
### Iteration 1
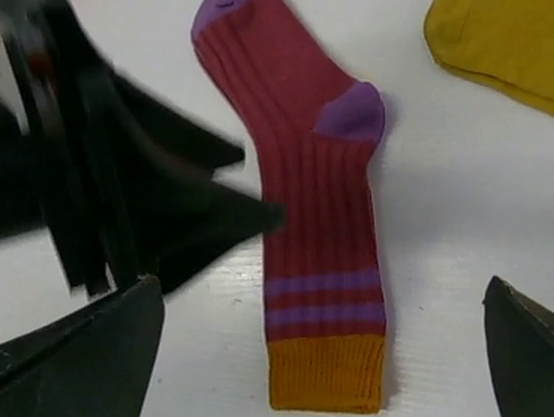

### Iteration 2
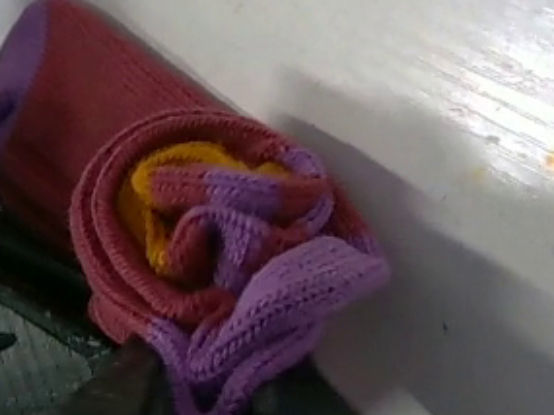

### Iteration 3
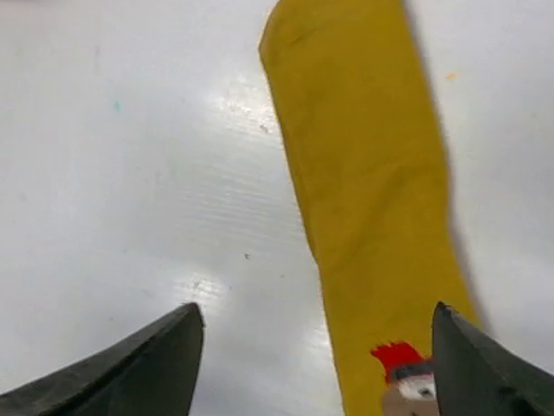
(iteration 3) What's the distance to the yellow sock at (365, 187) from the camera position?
27.7cm
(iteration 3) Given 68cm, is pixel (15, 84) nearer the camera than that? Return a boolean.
true
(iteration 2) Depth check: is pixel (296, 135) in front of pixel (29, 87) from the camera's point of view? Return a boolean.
true
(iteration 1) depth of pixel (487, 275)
32.8cm
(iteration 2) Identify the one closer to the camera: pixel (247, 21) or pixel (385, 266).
pixel (385, 266)
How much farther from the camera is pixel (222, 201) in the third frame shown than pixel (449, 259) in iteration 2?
19.5cm
